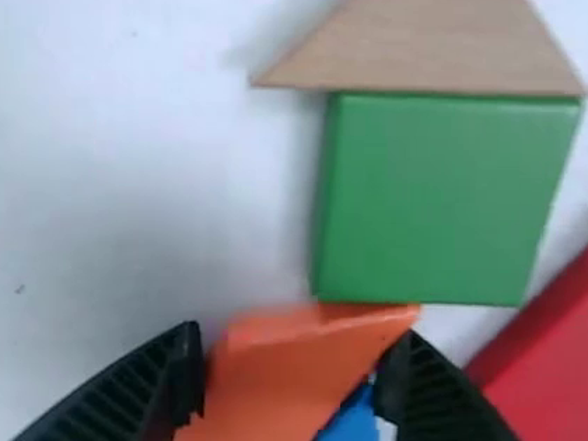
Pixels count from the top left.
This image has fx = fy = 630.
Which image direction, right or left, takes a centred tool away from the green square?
left
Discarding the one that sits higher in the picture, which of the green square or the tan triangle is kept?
the green square
